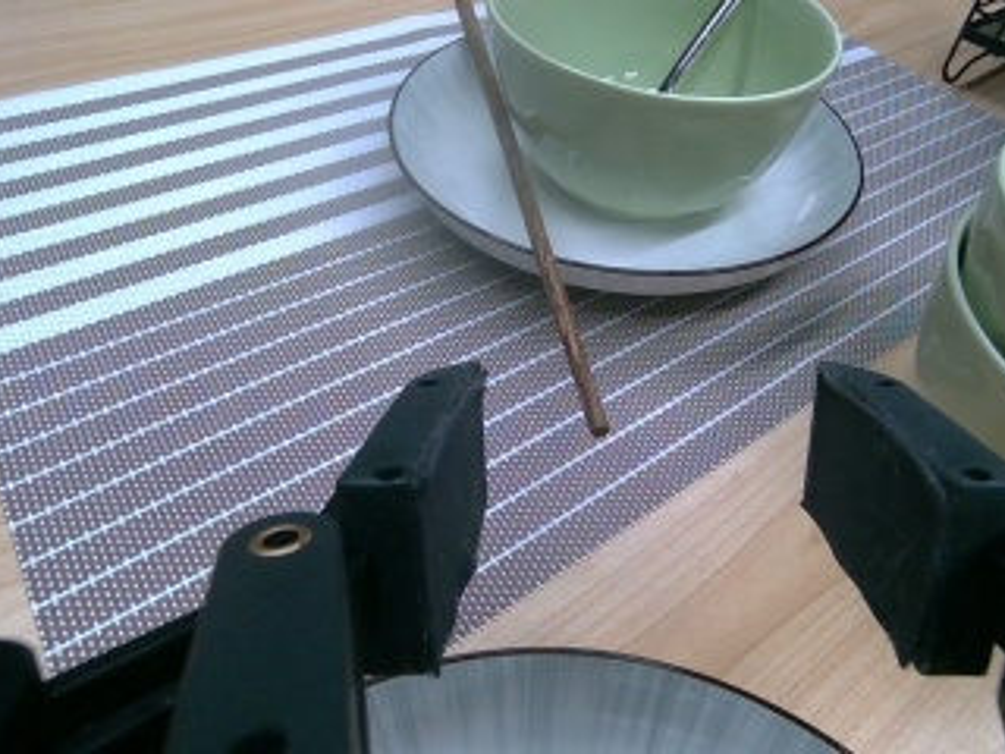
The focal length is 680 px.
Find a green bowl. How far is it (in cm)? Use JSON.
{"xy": [648, 152], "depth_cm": 24.2}
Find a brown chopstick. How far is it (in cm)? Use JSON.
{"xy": [592, 406], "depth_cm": 22.8}
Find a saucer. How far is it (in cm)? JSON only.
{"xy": [711, 249], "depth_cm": 27.4}
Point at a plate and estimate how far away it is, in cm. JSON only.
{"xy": [522, 699], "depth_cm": 14.0}
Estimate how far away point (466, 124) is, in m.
0.303
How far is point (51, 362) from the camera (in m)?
0.191
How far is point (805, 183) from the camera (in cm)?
28.9
